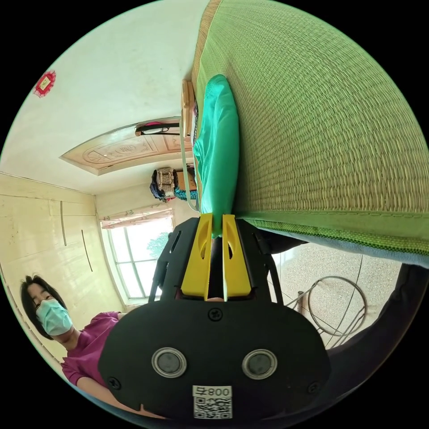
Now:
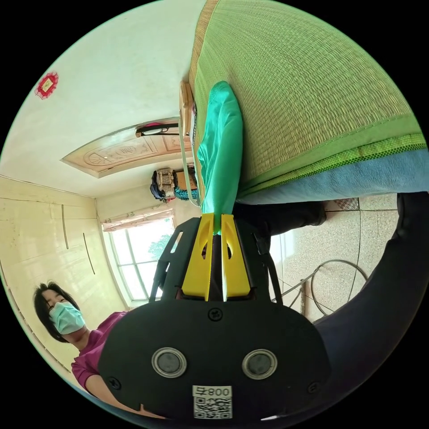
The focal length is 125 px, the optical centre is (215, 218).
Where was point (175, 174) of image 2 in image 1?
[175, 174]
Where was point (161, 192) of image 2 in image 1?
[161, 192]
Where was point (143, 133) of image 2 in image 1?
[143, 132]
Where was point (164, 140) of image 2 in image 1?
[164, 140]
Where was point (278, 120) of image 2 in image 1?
[301, 147]
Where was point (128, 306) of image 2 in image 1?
[125, 304]
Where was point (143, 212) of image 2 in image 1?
[142, 211]
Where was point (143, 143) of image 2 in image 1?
[143, 142]
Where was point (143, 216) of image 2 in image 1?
[142, 214]
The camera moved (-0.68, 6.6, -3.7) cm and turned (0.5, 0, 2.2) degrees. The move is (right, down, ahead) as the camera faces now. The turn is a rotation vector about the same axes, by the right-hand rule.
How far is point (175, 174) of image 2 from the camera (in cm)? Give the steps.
Same point in image 1: (175, 174)
Lens distortion: small
Corrected for the turn = (175, 174) rotated by (-0.5, 0, -2.2) degrees = (173, 177)
Shift in y = 177 - 174 = 3 px, too small to triangulate
Estimated depth ≈ 241.7 cm
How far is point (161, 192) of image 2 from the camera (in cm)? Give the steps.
Same point in image 1: (161, 192)
Lens distortion: too large to triangulate
Estimated depth ≈ 224.9 cm
